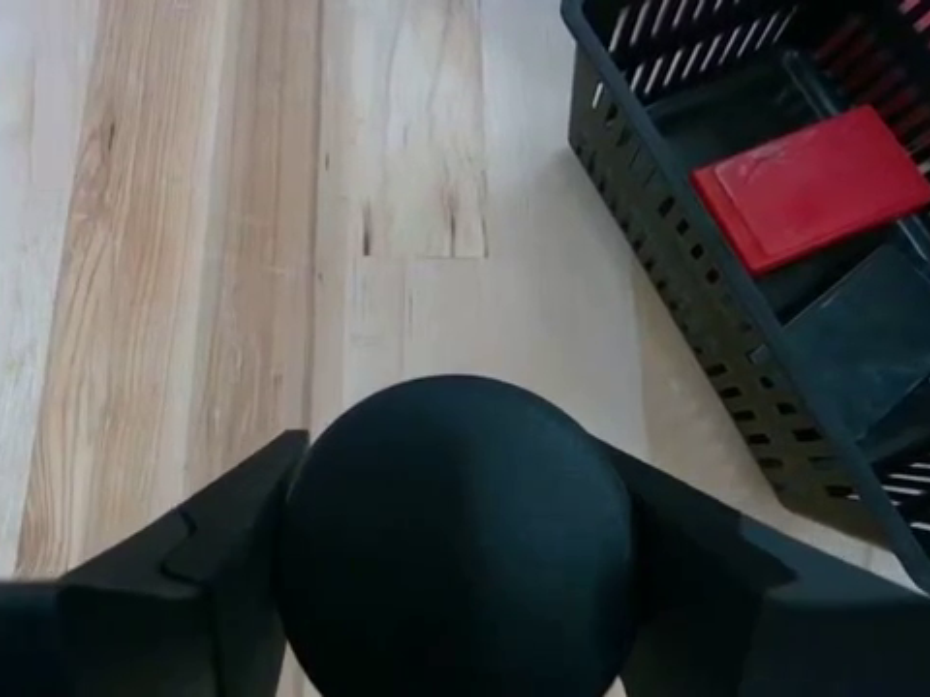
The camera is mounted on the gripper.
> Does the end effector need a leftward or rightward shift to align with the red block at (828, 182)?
right
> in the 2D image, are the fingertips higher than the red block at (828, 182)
no
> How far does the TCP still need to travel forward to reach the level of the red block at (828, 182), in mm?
91 millimetres
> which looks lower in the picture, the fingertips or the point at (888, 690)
the point at (888, 690)
